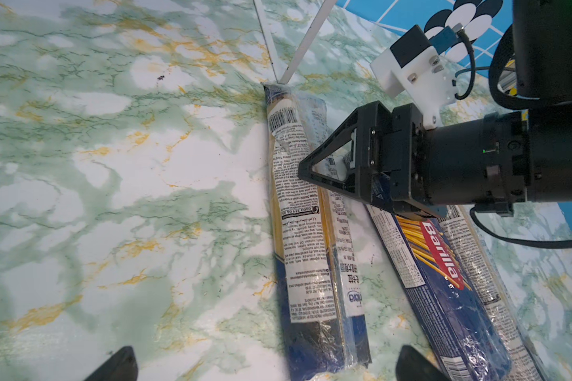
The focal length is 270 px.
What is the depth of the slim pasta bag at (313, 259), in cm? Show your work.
Actual size ≈ 25.6 cm
Endpoints: (289, 88), (330, 371)
Apparent size = √((330 − 289)² + (371 − 88)²) = 286 px
Distance = focal length × actual size / apparent size = 270 × 25.6 / 286 = 24.2 cm
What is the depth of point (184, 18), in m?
0.309
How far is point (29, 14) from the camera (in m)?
0.234
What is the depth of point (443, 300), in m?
0.270
